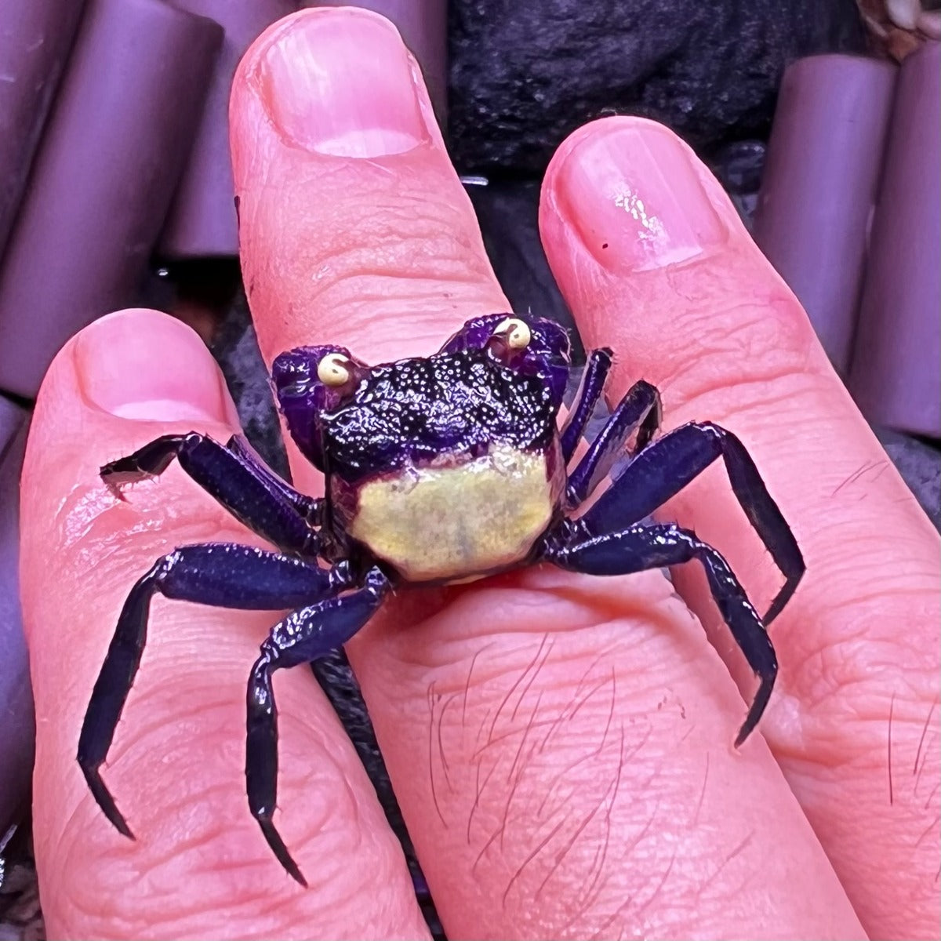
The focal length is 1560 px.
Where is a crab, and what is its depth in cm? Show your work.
Position in the image: (433, 512)
Opposite edges: (128, 597), (738, 438)
Apparent size = sqrt((738 - 128)^2 + (597 - 438)^2) = 630 px
True size ≈ 4.5 cm
Distance = focal length * true size / apparent size = 1560 * 4.5 / 630 = 11.1 cm
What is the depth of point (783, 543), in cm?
11.2
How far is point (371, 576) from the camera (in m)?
0.11
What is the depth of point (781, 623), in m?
0.12
